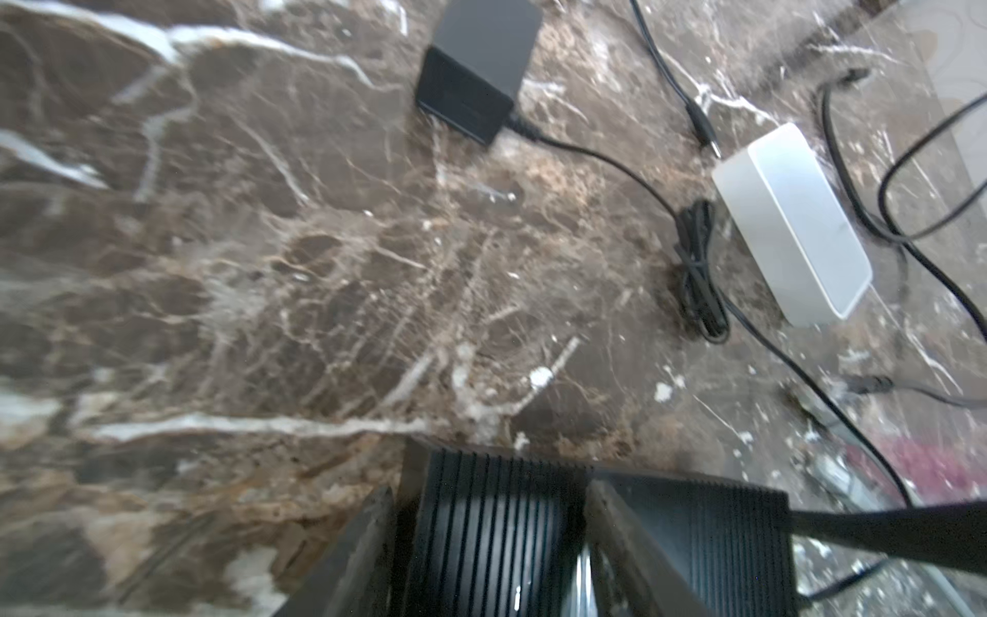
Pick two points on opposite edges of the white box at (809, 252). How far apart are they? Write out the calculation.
Real span ~ 10.4 cm
Opposite edges: (750, 143), (845, 319)
Span in pixels = sqrt((845 - 750)**2 + (319 - 143)**2) = 200 px
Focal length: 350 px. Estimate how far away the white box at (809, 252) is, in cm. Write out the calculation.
Distance = focal length * real span / span in pixels = 350 * 10.4 / 200 = 18.2 cm
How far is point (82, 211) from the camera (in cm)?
8.9
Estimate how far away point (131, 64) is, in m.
0.100
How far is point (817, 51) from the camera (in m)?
0.322
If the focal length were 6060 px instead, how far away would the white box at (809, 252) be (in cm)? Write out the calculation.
Distance = focal length * real span / span in pixels = 6060 * 10.4 / 200 = 315.1 cm
